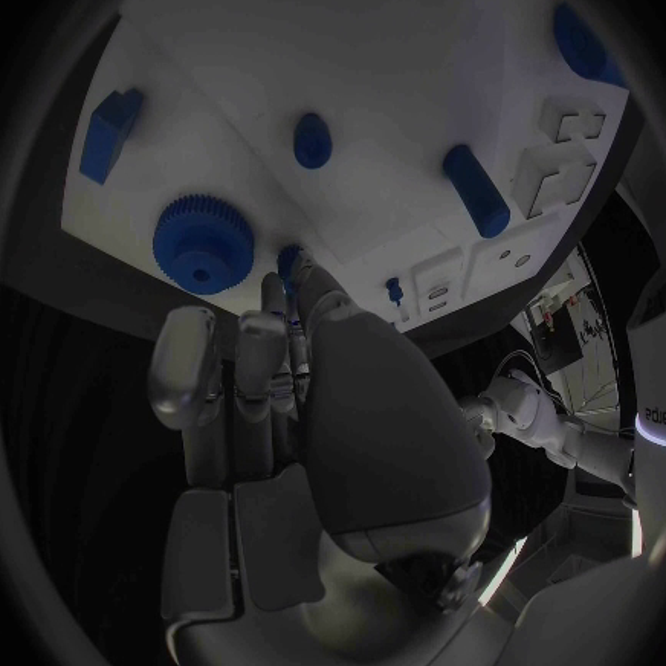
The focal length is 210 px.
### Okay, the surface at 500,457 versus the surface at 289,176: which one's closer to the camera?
surface at 289,176

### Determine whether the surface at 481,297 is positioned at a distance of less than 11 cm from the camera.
No

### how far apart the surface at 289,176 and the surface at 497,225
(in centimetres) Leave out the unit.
9.1

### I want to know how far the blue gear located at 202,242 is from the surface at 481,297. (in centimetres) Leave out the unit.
34.7

